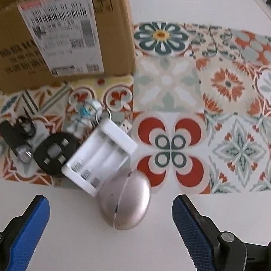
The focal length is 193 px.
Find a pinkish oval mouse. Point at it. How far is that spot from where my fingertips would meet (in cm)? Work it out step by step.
Where the fingertips would meet: at (111, 200), depth ≈ 12.9 cm
Pinkish oval mouse: at (126, 202), depth ≈ 17.8 cm
Forward = object depth - fingertip depth = 17.8 - 12.9 = 4.9 cm
Right of the fingertips ≈ 1.4 cm
Down from the fingertips ≈ 1.6 cm
Distance = sqrt(forward^2 + right^2 + down^2) = sqrt(4.9^2 + 1.4^2 + 1.6^2) = 5.3 cm
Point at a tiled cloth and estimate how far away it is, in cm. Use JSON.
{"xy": [232, 107], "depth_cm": 21.5}
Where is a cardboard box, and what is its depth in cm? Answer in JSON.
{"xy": [57, 35], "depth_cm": 18.3}
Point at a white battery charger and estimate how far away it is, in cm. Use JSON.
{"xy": [101, 155], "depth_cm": 20.9}
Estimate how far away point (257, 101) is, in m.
0.210
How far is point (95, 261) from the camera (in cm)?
19.1
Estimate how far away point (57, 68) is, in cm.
24.1
